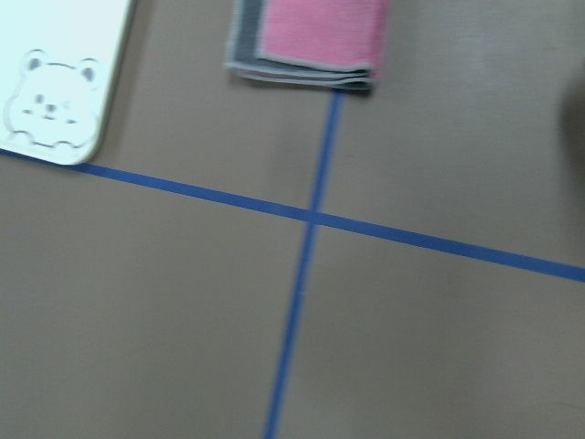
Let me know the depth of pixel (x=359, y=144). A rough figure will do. I'd say 35 cm.
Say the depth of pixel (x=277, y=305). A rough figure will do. Roughly 36 cm.
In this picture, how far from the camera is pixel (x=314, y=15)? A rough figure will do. Around 36 cm.
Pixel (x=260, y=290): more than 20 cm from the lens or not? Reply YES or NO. YES.
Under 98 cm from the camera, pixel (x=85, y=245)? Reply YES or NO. YES.
